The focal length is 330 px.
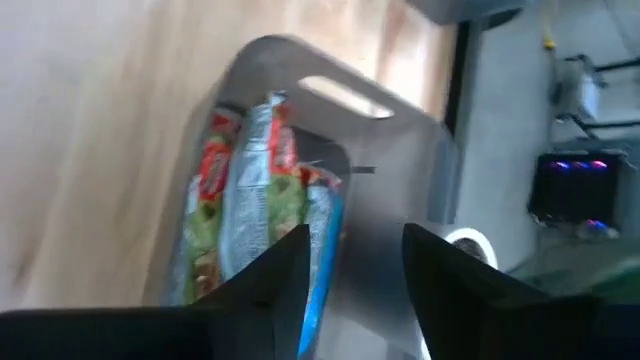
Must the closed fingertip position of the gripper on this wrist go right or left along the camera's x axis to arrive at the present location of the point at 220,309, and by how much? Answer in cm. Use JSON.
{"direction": "left", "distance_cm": 2.3}

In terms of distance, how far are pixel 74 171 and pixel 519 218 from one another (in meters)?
2.716

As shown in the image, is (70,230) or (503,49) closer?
(70,230)

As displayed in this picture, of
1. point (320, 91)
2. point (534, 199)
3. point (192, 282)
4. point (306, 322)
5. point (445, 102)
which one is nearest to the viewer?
point (192, 282)

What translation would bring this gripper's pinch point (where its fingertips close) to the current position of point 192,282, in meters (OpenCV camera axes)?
(-0.072, 0.029, 0.040)

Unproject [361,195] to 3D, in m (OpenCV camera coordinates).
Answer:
(0.027, 0.011, 0.245)

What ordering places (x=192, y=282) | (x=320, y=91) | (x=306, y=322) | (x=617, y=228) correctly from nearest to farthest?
(x=192, y=282)
(x=306, y=322)
(x=320, y=91)
(x=617, y=228)

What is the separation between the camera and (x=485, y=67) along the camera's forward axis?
2.006 meters

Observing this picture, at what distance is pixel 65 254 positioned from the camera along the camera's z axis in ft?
0.500

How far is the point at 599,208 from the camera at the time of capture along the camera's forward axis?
7.023ft

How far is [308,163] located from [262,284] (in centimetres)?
16.6

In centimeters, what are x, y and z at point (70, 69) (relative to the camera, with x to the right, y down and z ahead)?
(-12.1, -5.3, 15.2)

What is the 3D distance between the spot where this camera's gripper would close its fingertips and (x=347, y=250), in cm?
13.8

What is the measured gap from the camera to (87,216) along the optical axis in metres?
0.157

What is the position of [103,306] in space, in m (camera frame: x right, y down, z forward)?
(-0.116, 0.066, 0.167)

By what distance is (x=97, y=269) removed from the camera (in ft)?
0.525

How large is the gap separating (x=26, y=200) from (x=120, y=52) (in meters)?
0.083

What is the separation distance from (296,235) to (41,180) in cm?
13.4

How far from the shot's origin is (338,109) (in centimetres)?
18.9

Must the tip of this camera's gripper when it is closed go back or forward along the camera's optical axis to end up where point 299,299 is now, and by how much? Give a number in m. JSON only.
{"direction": "back", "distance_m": 0.026}

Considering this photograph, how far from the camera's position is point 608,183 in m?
2.153

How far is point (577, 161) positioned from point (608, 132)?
56.0 centimetres

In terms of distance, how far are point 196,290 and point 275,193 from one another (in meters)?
0.060

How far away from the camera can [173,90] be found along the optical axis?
179 mm

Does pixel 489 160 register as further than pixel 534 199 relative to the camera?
No

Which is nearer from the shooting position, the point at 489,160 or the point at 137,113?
the point at 137,113

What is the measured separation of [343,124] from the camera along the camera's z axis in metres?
0.208
